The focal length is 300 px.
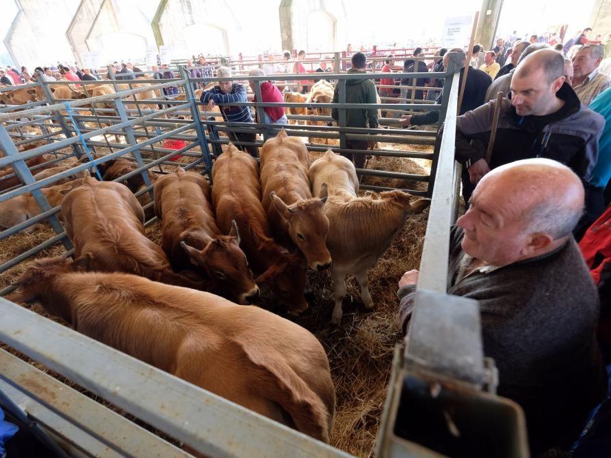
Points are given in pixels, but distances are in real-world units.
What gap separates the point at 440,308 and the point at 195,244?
9.94 feet

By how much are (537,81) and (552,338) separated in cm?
238

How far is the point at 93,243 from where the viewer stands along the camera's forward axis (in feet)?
10.5

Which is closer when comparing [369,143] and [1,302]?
[1,302]

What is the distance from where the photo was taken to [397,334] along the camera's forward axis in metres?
3.23

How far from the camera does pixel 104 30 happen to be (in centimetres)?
3393

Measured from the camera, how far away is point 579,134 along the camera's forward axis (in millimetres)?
2677

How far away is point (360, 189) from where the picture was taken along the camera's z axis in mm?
5987

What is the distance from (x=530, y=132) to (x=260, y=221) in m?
2.92

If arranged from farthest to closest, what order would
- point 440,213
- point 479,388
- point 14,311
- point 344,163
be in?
point 344,163 > point 440,213 > point 14,311 > point 479,388

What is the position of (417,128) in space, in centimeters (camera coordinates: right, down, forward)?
(348, -312, 937)

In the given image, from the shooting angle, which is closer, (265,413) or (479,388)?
(479,388)

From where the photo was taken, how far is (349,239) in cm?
330

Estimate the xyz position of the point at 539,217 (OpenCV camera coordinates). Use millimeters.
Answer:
(981, -49, 1262)

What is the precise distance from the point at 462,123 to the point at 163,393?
11.8 ft

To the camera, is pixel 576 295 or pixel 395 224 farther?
pixel 395 224

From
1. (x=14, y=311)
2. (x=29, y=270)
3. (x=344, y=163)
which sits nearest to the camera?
(x=14, y=311)

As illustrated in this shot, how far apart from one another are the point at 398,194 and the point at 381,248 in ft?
2.03

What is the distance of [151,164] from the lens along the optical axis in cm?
533

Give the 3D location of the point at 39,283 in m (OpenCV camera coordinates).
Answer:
(-2.17, 0.44, 2.53)

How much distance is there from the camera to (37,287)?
2.51m

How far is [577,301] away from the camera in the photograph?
4.11 feet

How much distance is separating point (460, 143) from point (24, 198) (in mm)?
7342
